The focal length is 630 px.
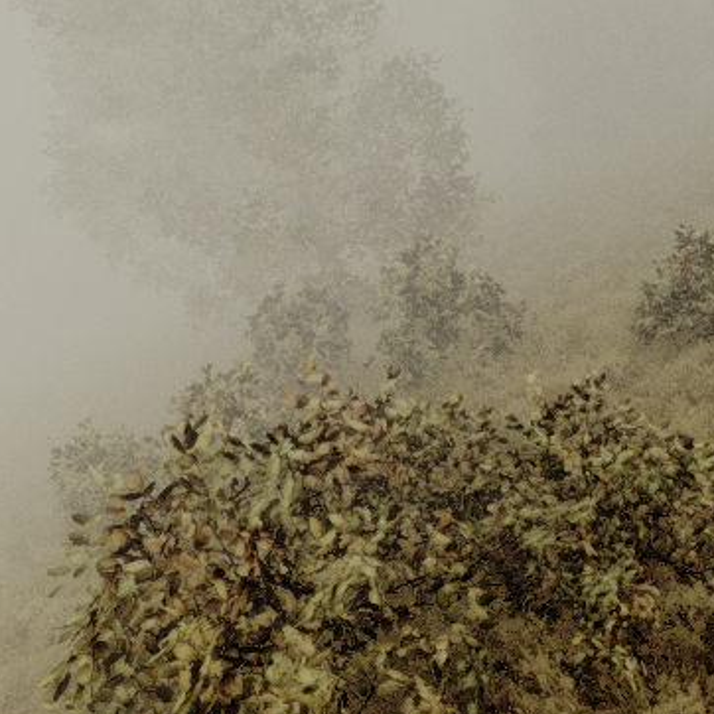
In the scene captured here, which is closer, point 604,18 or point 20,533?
point 20,533

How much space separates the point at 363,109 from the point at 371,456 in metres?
20.4

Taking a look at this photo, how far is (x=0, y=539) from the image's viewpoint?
14.2 metres

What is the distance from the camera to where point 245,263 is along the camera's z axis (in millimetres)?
28152

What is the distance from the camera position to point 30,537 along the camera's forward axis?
14.1 meters

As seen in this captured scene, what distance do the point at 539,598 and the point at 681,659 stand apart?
1297 millimetres

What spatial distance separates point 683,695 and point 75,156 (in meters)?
23.6

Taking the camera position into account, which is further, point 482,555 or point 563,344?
point 563,344

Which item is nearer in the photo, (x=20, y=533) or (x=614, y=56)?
(x=20, y=533)

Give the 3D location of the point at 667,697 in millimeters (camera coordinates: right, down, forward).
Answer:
(2264, 2491, 4635)

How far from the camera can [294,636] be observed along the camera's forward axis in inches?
151

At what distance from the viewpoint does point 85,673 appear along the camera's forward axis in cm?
370

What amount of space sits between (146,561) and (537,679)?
3.58 meters

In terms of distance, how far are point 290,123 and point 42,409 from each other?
19.2m

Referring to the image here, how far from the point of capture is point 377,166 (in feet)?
76.7

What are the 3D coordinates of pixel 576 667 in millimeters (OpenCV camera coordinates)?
(1875, 2663, 5416)

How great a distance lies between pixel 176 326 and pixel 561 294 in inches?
1178

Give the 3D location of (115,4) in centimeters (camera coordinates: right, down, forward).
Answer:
(-645, -935, 1674)

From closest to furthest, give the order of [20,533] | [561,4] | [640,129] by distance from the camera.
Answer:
[20,533] < [561,4] < [640,129]

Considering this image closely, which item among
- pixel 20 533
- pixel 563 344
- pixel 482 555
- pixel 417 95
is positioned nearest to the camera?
pixel 482 555
